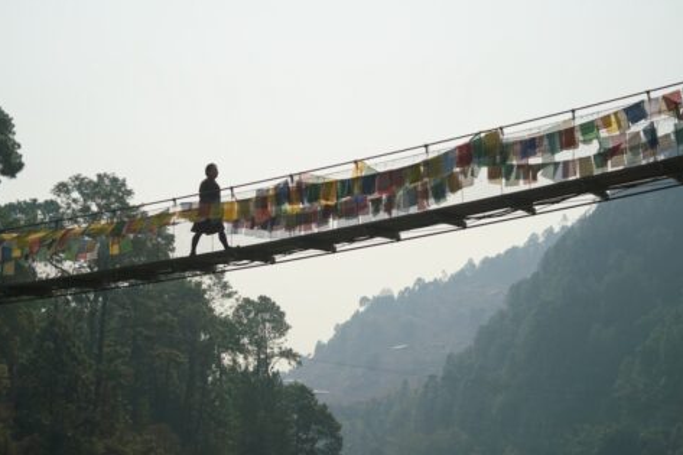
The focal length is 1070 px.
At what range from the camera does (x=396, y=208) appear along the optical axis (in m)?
23.4

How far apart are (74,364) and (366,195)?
52090mm

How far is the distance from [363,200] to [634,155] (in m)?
5.89

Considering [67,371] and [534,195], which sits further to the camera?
[67,371]

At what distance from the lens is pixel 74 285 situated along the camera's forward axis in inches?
989

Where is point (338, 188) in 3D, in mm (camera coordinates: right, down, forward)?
(-70, -885, 24051)

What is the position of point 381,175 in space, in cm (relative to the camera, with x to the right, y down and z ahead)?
(89, -116, 2366)

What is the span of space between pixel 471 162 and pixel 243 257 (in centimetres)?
533

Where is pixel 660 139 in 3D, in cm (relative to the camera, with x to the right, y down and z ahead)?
(624, -173, 2102)

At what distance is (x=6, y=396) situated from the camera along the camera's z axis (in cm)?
6931

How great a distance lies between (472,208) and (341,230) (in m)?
2.83

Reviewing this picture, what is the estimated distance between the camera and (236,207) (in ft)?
80.1

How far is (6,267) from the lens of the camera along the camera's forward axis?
110 feet

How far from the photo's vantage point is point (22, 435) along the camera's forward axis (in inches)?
2632

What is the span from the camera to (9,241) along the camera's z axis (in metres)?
30.1

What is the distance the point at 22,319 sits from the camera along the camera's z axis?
76499 millimetres

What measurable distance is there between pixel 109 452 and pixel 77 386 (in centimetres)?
649

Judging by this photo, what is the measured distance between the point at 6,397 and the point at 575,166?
2186 inches

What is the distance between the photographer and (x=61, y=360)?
233 feet
